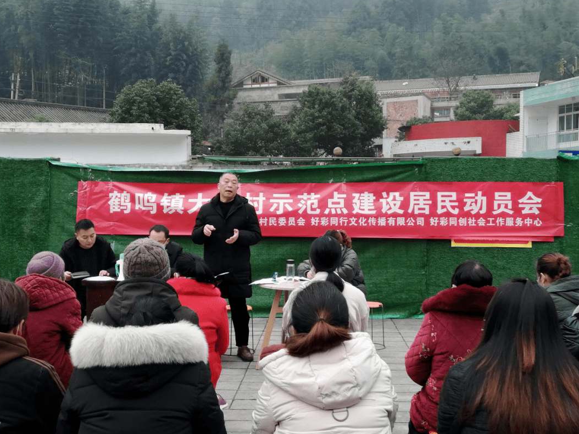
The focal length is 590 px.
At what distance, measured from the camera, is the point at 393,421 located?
2.24m

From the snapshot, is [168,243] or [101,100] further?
[101,100]

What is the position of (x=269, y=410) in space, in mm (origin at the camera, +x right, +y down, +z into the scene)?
(-70, 692, 2092)

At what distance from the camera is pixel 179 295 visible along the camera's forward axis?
374cm

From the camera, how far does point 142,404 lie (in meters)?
1.99

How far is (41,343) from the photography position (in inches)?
120

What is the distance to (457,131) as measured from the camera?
142ft

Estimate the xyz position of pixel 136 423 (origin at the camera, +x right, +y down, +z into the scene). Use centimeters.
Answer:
(-51, 70, 197)

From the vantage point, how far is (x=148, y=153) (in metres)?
19.8

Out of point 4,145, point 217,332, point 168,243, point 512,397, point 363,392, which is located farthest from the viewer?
point 4,145

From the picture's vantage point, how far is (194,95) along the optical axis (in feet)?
201

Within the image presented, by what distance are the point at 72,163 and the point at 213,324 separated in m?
4.97

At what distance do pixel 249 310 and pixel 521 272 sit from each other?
358 centimetres

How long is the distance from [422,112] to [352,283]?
60788 millimetres

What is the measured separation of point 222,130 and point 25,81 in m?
22.4

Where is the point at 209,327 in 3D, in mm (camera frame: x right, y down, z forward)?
(-501, 689, 3644)

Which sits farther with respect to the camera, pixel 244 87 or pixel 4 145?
pixel 244 87

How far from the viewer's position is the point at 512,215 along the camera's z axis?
7552 mm

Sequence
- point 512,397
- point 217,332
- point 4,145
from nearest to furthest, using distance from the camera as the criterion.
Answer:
point 512,397 → point 217,332 → point 4,145

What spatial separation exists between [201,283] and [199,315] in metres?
0.22

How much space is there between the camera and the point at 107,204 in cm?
787

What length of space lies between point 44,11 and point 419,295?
6969 centimetres

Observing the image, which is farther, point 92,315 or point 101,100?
point 101,100
